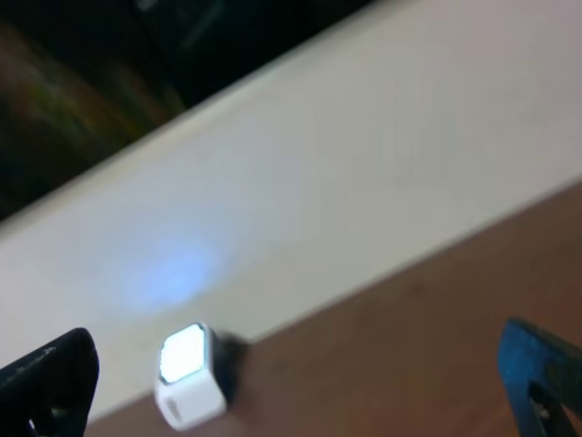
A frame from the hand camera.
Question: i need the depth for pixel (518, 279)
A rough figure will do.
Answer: 475 mm from the camera.

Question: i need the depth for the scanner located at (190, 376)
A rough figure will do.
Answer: 522 mm from the camera.

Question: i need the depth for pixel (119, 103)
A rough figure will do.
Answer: 716 mm from the camera.

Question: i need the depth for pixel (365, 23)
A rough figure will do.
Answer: 567 mm from the camera.

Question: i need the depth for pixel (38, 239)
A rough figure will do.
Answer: 629 mm from the camera.

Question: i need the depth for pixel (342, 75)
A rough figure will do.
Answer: 581 mm from the camera.

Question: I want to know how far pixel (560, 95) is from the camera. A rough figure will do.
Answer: Roughly 591 mm.

